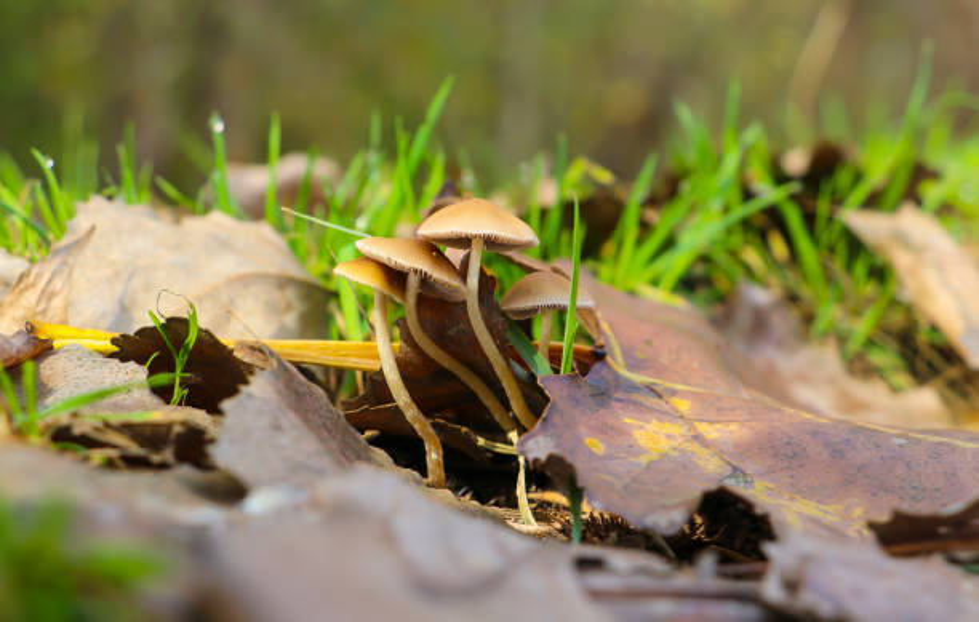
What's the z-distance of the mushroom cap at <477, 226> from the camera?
15.4 cm

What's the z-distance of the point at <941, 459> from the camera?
15.7 cm

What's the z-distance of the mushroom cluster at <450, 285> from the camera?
16.7 cm

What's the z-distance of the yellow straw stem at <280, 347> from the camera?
17.6 cm

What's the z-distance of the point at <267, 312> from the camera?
18.9 cm

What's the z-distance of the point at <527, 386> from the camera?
17.3 cm

